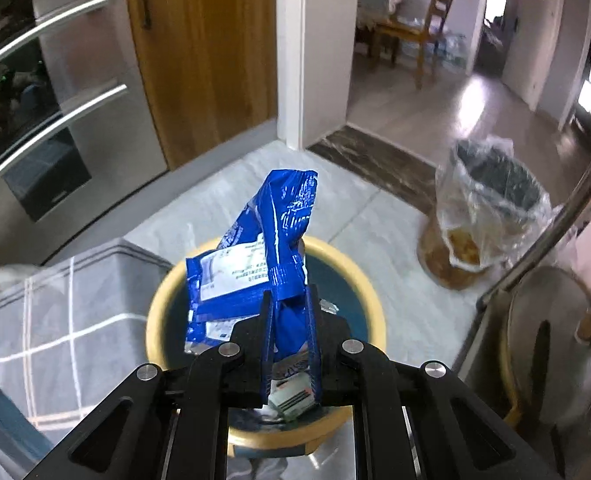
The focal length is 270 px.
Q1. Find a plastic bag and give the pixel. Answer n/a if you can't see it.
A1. (488, 204)

